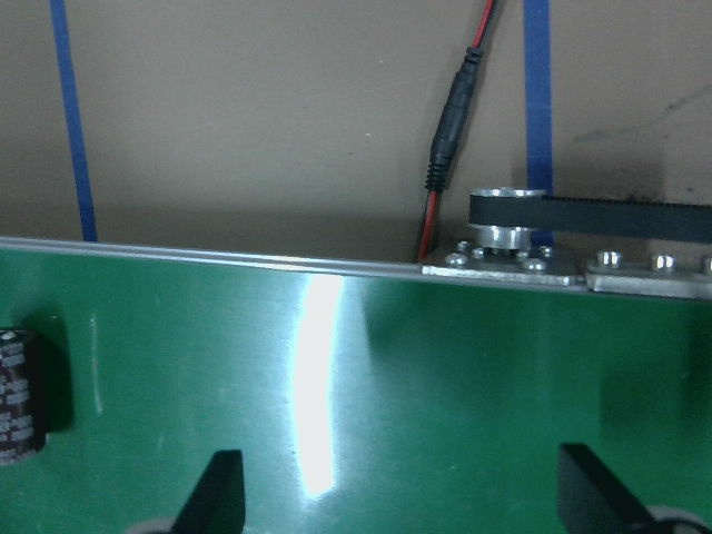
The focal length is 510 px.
<question>Which side of the fingers is the capacitor on, and how far over?
[A] 15.4 cm right
[B] 15.4 cm left</question>
<answer>[B] 15.4 cm left</answer>
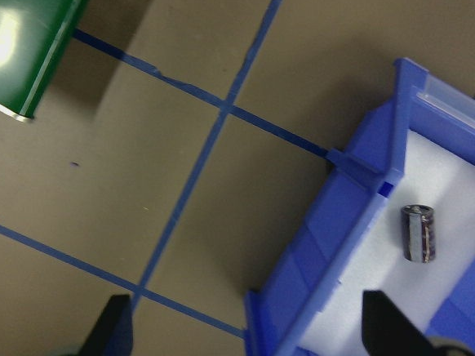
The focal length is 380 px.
<question>Which side of the fingers is the capacitor on, and how far over?
[A] 20.3 cm right
[B] 20.3 cm left</question>
<answer>[A] 20.3 cm right</answer>
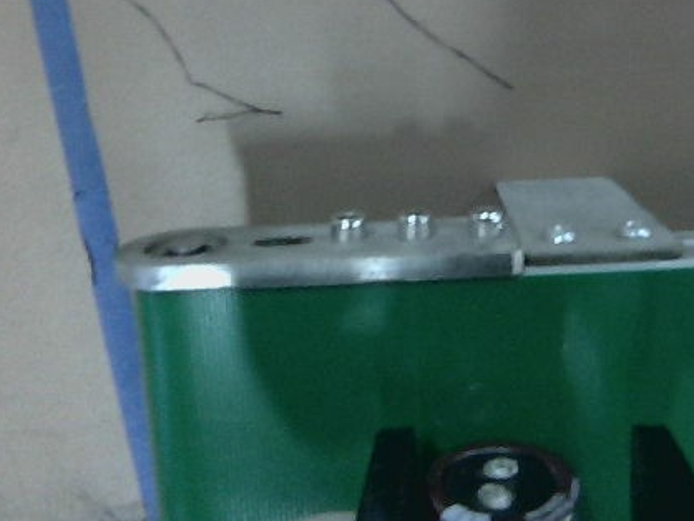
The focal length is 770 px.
<question>Which side of the fingers is the capacitor at (x=502, y=498) on, and how far over (cm)?</question>
<answer>0.5 cm left</answer>
